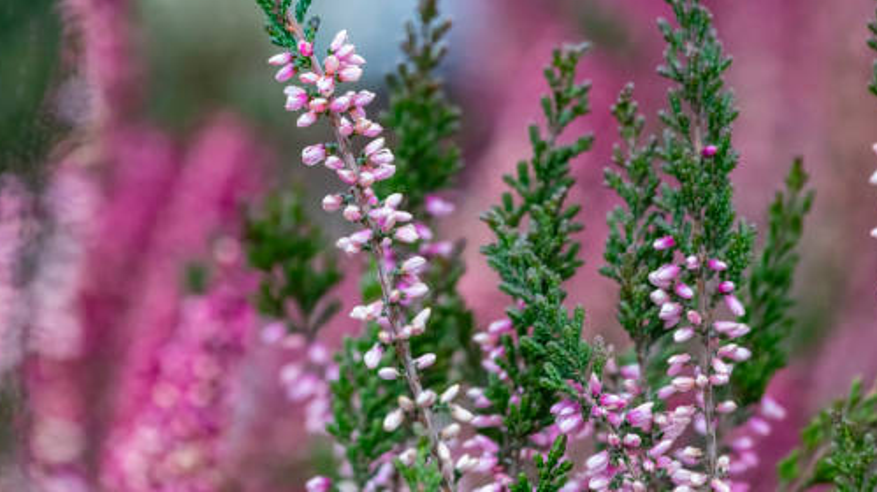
Input: Find the depth of the flower bud cluster at [696, 368]. I need it in mm.
Output: 268
Input: How far back from the lens is the spot at [644, 301]? I need it in mm.
Output: 272
Input: What distance is the flowering heather sprig at [696, 204] from the camera at? I need it in mm.
Output: 268
Input: Which is closer to where the photo was taken from, the pink heather flower at [373, 218] or the spot at [232, 345]?
Output: pink heather flower at [373, 218]
Input: what is distance of the spot at [691, 225] to the camera
I need it in mm.
Output: 273
Input: Estimate the real-world distance between the flower bud cluster at [696, 368] and the flowering heather sprig at [696, 204]. I need it in mm.
Output: 25
